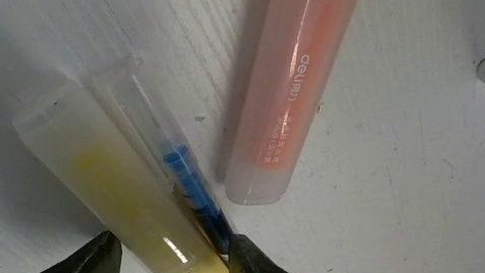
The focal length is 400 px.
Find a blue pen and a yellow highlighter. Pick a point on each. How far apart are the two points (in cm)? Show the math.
Blue pen: at (120, 87), depth ≈ 11.8 cm
Yellow highlighter: at (70, 134), depth ≈ 11.3 cm
Offset across the image ≈ 2.0 cm
Depth offset = 11.8 − 11.3 = 0.5 cm
Total distance = √(offset across the image² + depth offset²) = √(2.0² + 0.5²) = 2.1 cm
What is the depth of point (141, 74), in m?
0.12
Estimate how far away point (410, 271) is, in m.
0.22
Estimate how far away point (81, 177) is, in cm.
11.9
